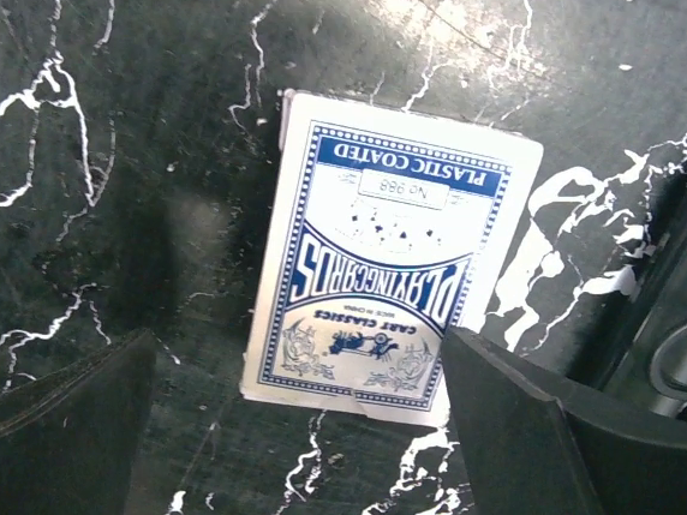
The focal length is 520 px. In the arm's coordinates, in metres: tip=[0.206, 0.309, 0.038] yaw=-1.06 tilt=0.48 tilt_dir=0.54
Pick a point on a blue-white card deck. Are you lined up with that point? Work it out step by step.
Blue-white card deck: at (402, 184)
Going straight down, the gripper lands at: (300, 336)
Gap right in the image ≈ 0.026 m
Gap up in the image ≈ 0.044 m
Image right, in the arm's axes = (cos(yaw), sin(yaw)) = (cos(-1.06), sin(-1.06)) = (0.489, -0.872)
Image up, in the arm's axes = (-sin(yaw), cos(yaw)) = (0.872, 0.489)
Move = gap right × image right + gap up × image up = 0.026 × (0.489, -0.872) + 0.044 × (0.872, 0.489) = (0.051, -0.001) m
New position = tip + move = (0.206, 0.309) + (0.051, -0.001) = (0.257, 0.308) m
Length of the move = √(0.051² + (-0.001)²) = 0.051 m
Lined up (within 0.02 m)? 0.051 ≥ 0.02, so no
